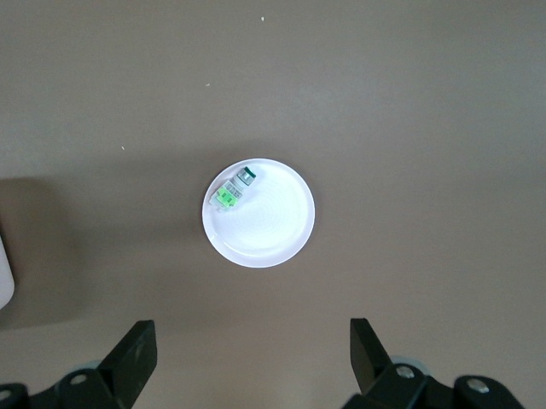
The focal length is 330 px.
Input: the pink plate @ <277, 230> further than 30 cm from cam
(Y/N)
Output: Y
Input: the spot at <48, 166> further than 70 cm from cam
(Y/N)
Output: N
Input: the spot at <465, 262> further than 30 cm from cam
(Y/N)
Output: Y
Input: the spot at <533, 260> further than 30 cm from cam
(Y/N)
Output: Y
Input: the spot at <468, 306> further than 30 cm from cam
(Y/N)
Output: Y
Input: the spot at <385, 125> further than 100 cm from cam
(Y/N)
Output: N
